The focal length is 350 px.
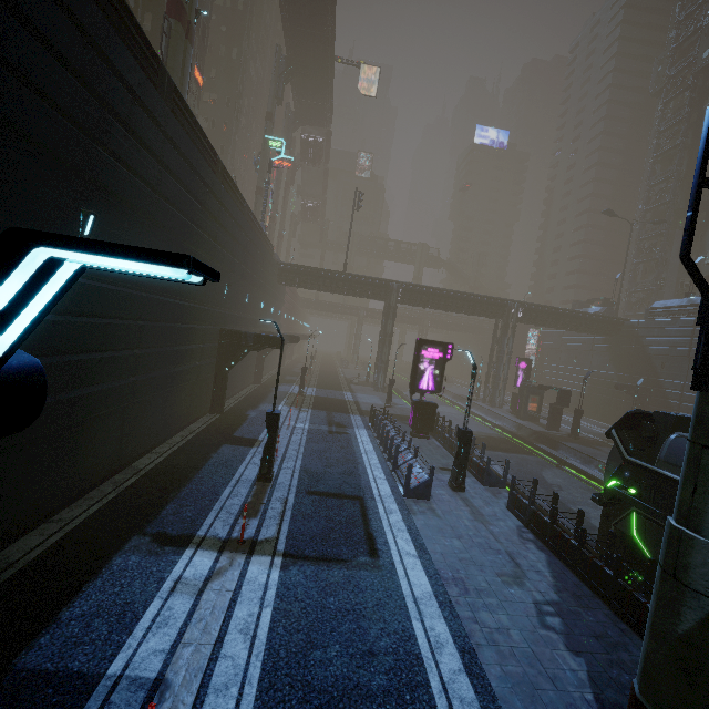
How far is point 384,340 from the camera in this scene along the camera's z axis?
38.8 meters

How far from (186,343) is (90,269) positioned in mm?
7291

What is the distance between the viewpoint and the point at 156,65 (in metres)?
11.2

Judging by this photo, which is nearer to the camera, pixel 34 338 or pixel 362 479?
pixel 34 338

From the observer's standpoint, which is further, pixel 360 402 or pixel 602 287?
pixel 602 287

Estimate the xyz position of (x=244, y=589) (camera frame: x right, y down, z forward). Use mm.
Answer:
(-2291, 4892, 7367)

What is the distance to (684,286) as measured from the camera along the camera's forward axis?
48781 mm

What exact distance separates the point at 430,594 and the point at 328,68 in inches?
2184

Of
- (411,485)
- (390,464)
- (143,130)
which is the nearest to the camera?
(143,130)

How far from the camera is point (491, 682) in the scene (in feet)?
19.9

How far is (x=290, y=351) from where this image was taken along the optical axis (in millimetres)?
62156

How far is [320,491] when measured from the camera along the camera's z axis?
12430 millimetres

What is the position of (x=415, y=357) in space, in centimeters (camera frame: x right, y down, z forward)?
(373, 17, 2153)

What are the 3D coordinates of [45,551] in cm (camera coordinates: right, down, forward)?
(-661, 421, 760)

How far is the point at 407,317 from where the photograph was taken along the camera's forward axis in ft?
242

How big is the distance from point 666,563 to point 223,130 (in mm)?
55340

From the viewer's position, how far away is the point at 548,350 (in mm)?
53438

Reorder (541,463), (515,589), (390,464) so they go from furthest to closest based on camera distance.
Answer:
(541,463)
(390,464)
(515,589)

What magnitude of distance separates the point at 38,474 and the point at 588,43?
11512 centimetres

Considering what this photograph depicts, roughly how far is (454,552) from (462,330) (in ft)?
227

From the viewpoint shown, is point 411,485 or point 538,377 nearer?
point 411,485

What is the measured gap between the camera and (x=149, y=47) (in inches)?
420

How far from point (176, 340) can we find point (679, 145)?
7009 centimetres
